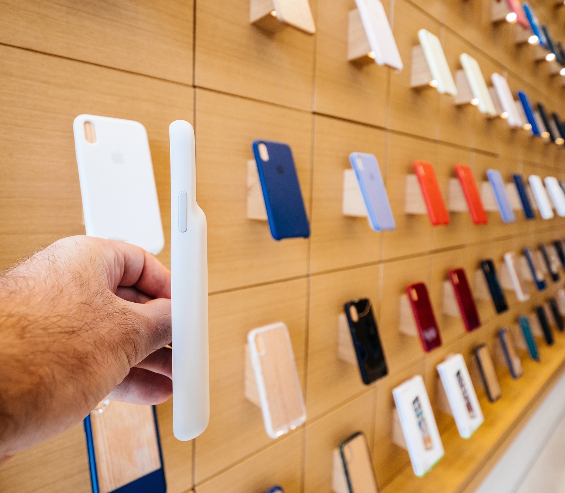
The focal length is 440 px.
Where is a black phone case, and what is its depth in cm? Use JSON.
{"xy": [366, 341], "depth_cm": 78.6}
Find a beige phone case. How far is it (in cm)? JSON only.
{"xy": [277, 378], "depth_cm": 64.1}
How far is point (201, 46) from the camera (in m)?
0.580
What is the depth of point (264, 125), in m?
0.661
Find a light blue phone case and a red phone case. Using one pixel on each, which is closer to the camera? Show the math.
Light blue phone case: pixel (373, 191), depth ≈ 74.4 cm
Red phone case: pixel (423, 316), depth ≈ 91.3 cm
Compare the depths: 74.4 < 91.3
Answer: light blue phone case
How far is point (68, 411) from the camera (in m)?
0.309
